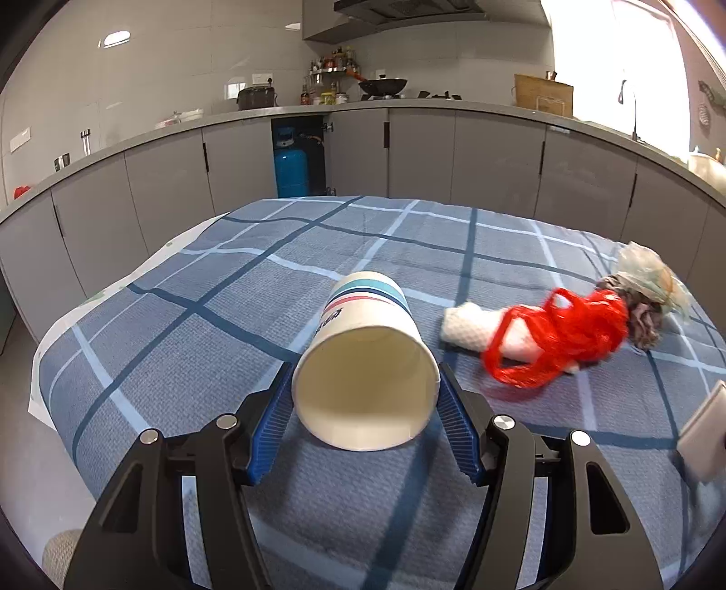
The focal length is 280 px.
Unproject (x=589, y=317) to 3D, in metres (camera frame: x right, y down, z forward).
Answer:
(0.144, 0.012, 0.135)

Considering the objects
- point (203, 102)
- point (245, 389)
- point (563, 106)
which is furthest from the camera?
point (203, 102)

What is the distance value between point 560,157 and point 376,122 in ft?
3.161

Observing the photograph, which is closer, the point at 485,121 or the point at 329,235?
the point at 329,235

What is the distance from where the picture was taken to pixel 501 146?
990 mm

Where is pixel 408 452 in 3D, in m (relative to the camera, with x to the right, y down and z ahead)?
(0.023, 0.079, 0.127)

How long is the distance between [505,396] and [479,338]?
0.043 metres

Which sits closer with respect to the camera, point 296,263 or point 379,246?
point 296,263

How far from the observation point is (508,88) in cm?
116.8

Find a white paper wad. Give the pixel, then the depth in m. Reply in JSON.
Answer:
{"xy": [472, 325], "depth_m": 0.177}

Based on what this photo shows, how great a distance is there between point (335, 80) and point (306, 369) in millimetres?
2501

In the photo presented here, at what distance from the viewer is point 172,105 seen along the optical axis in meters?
1.108

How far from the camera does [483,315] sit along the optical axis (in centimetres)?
18.4

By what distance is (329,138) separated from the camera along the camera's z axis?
5.195 ft

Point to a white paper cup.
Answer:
[368, 368]

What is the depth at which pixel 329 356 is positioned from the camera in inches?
4.31

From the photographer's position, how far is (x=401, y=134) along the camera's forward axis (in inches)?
50.34

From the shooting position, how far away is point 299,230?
0.360 m

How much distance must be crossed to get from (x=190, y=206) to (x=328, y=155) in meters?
0.956
